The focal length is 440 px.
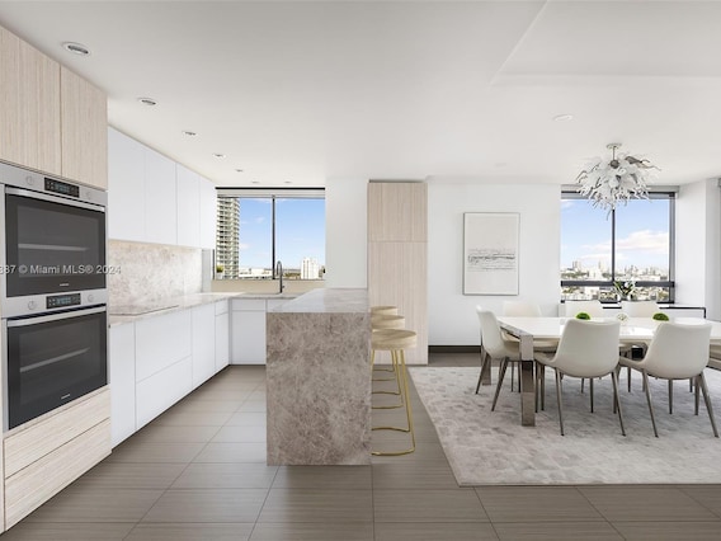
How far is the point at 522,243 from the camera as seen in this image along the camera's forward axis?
6.60 m

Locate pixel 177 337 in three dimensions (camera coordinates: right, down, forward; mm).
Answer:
(-1711, 622, 4125)

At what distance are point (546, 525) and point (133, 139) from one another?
14.0 feet

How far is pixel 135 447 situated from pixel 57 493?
2.19ft

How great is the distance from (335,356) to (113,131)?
100 inches

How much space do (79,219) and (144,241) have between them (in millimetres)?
1344

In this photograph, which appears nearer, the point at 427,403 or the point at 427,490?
the point at 427,490

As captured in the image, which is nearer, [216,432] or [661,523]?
[661,523]

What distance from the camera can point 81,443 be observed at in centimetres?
270

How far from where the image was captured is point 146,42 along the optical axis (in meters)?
2.32

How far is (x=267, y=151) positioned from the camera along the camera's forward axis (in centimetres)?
451

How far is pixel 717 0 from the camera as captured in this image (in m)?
2.01

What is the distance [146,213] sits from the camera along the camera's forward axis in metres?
4.03

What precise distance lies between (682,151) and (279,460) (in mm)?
4998

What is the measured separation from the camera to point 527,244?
6.60 meters

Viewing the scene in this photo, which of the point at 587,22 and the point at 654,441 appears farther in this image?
the point at 654,441

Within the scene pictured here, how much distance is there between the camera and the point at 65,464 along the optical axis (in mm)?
2545

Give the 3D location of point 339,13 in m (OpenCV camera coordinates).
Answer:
(-0.10, -1.20, 2.05)

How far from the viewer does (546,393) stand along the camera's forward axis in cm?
450

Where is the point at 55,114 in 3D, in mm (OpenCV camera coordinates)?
(-1724, -879, 2502)

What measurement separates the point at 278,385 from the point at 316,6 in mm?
2111

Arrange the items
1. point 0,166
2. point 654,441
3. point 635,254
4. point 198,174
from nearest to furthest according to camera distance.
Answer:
point 0,166 → point 654,441 → point 198,174 → point 635,254

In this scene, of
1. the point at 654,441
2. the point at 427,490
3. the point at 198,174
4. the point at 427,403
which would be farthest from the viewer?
the point at 198,174
